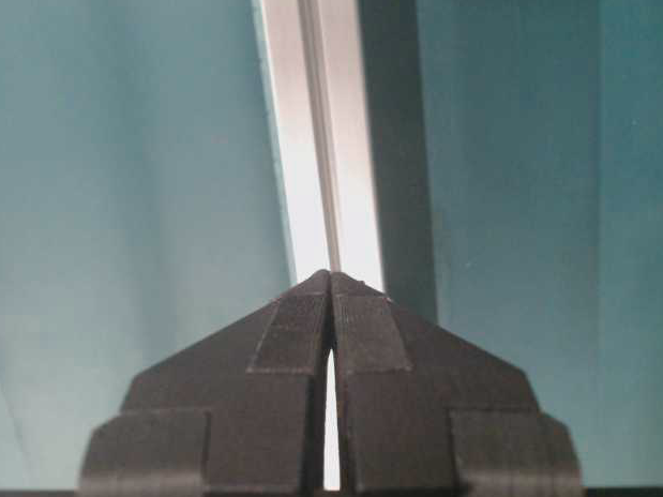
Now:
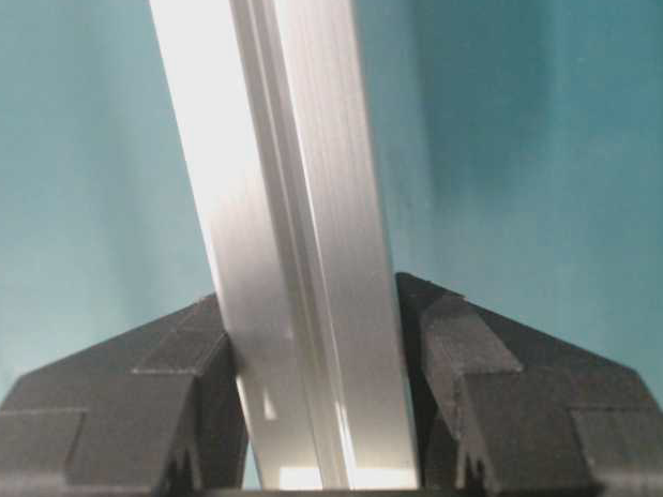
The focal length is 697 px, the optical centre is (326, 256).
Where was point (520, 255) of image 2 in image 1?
[562, 331]
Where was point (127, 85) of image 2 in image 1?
[152, 132]
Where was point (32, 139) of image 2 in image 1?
[45, 184]
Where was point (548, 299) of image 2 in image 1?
[590, 378]
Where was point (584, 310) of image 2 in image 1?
[627, 391]
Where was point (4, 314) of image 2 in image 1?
[3, 367]
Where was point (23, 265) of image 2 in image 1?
[26, 316]
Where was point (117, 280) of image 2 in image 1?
[127, 336]
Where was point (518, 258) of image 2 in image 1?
[561, 334]
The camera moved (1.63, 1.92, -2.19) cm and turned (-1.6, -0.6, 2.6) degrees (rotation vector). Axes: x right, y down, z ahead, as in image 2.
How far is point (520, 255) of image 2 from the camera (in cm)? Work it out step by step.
In image 1: (562, 331)
Lens distortion: small
Without the rotation = (562, 331) rotated by (1.6, 0.6, -2.6) degrees = (572, 301)
Shift in x = 572 - 520 = 52 px
Pixels from centre = 572 - 326 = 246 px
Depth = (focal length * move right - pixels from centre * move ahead) / shift = (697 * 1.63 - 246 * (-2.19)) / 52 = (1136.11 - (-538.74)) / 52 = 1674.85 / 52 = 32.2 cm
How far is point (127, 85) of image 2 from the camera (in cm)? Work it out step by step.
In image 1: (152, 132)
Lens distortion: small
Without the rotation = (152, 132) rotated by (1.6, 0.6, -2.6) degrees = (153, 120)
Shift in y = 120 - 85 = 35 px
Pixels from centre = 120 - 256 = -136 px
Depth = (focal length * move down - pixels from centre * move ahead) / shift = (697 * 1.92 - (-136) * (-2.19)) / 35 = (1338.24 - 297.84) / 35 = 1040.4 / 35 = 29.7 cm
